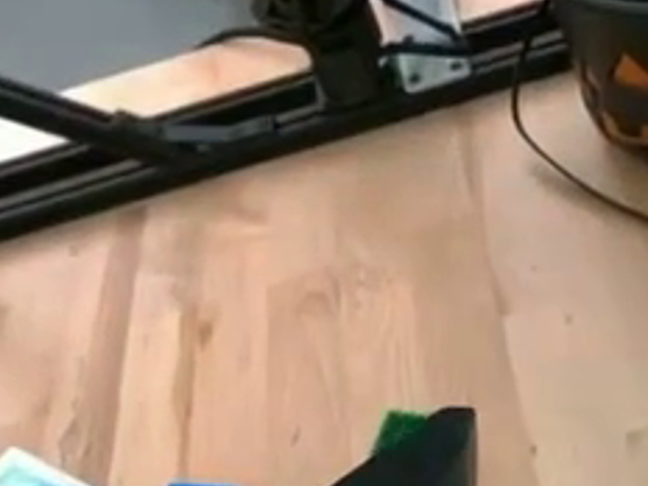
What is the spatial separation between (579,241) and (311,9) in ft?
0.766

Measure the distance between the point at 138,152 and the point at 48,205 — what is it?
83 millimetres

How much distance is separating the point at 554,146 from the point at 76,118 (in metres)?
0.326

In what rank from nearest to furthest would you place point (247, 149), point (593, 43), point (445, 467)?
1. point (445, 467)
2. point (593, 43)
3. point (247, 149)

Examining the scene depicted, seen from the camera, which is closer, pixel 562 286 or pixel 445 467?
pixel 445 467

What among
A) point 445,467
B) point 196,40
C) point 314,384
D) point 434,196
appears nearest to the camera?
point 445,467

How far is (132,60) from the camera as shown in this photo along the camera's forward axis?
8.524 ft

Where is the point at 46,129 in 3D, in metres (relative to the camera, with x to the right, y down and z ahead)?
(-0.182, -0.076, 0.679)

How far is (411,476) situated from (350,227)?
52.8 centimetres

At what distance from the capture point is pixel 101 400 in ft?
1.908

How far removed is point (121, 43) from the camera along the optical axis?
8.817ft

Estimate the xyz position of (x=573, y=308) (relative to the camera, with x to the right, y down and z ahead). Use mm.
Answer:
(140, 36, 492)

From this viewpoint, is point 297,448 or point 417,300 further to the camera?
point 417,300

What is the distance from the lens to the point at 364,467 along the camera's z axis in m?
0.085

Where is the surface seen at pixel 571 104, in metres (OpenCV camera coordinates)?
(0.171, -0.097, 0.613)

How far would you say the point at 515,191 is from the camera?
57.5 cm

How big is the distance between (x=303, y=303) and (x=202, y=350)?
0.218ft

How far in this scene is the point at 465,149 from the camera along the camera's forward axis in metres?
0.622

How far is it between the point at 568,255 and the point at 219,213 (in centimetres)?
26.3

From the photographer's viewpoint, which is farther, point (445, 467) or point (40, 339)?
point (40, 339)

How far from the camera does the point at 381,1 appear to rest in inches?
28.10

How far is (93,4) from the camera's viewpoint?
9.554 ft

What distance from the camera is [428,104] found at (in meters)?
0.664
